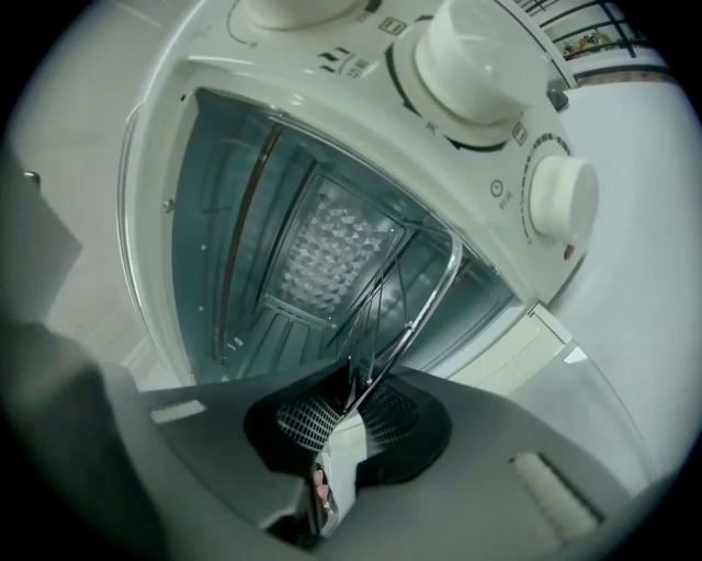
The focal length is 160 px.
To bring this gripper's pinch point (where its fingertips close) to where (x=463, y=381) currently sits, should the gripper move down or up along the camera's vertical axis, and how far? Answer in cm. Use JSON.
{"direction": "down", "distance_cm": 2.5}

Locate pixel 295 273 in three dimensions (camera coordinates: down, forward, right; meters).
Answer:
(-0.010, 0.331, -0.120)

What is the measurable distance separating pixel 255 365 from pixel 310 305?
0.174 m

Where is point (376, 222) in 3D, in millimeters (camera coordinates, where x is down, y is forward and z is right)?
(-98, 284, 40)

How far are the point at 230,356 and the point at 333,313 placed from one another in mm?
228

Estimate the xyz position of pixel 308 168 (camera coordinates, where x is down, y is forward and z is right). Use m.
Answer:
(-0.154, 0.203, -0.064)

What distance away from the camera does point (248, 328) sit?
10.98 inches

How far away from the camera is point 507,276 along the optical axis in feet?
0.226

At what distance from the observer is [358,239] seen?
0.300m

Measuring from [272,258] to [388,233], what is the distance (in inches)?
8.55

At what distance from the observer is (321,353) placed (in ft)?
1.109

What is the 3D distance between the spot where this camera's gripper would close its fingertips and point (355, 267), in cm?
23.3

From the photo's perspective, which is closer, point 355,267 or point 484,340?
point 484,340

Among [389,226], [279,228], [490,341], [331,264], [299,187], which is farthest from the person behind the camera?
[331,264]

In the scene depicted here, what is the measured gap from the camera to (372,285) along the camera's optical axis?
1.091ft

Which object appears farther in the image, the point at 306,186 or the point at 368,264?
the point at 368,264

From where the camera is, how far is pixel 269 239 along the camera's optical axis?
251 millimetres

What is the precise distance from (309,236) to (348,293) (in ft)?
0.469

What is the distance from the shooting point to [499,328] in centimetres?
9.2

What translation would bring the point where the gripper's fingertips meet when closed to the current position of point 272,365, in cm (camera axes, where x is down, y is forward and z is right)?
(9.9, 14.5, -13.4)

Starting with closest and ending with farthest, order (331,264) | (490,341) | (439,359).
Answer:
(490,341) → (439,359) → (331,264)

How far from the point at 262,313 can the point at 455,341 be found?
0.348m

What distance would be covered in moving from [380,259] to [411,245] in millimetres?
70

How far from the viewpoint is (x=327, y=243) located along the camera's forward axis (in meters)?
0.303

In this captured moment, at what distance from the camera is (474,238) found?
0.196ft

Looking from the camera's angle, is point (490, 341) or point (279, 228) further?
point (279, 228)

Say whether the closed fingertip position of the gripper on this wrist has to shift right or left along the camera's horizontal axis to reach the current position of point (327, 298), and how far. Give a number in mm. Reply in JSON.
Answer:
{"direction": "left", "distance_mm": 52}
